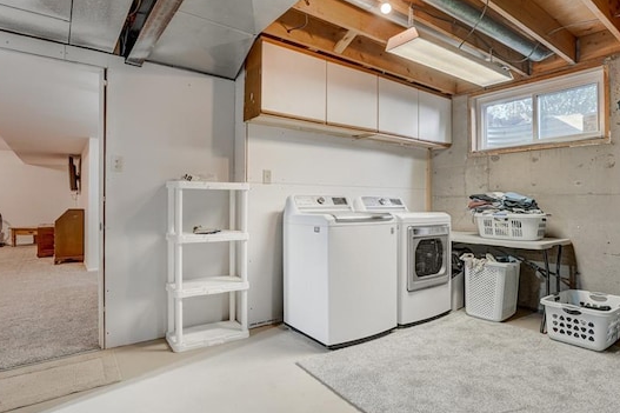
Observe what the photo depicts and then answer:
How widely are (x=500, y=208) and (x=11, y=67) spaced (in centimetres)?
434

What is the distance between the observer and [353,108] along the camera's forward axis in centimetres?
323

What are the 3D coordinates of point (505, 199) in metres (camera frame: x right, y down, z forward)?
(1.78, -0.07, 3.21)

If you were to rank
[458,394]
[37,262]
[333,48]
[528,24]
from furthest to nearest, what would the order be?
1. [37,262]
2. [333,48]
3. [528,24]
4. [458,394]

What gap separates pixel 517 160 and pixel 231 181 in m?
2.86

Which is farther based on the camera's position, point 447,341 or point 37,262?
point 37,262

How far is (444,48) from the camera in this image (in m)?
2.50

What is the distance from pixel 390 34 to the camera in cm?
291

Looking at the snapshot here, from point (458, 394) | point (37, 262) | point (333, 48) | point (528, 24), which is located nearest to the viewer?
point (458, 394)

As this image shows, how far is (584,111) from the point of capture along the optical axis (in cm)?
323

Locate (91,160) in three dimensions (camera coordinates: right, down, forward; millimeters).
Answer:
(-3551, -751, 6005)

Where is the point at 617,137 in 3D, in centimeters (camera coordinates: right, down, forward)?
(262, -59, 297)

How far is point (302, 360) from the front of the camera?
240 centimetres

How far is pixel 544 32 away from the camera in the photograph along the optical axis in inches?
107

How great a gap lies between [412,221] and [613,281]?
1.81 metres

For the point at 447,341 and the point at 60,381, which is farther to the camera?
the point at 447,341

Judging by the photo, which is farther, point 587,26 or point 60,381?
point 587,26

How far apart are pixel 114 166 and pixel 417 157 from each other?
10.3 ft

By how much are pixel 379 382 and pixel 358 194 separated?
197 centimetres

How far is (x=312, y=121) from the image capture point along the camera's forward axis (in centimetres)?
299

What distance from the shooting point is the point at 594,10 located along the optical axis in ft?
7.51

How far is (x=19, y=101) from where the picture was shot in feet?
13.4

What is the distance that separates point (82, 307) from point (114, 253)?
1.49 meters
